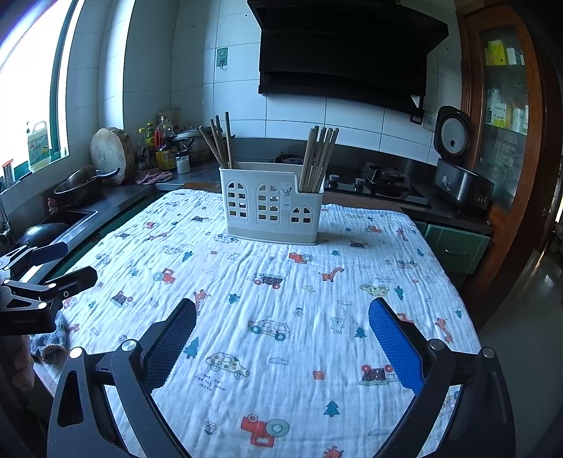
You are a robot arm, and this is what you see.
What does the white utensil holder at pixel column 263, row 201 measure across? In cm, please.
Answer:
18.6 centimeters
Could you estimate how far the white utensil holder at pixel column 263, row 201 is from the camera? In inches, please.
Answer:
15.4 inches
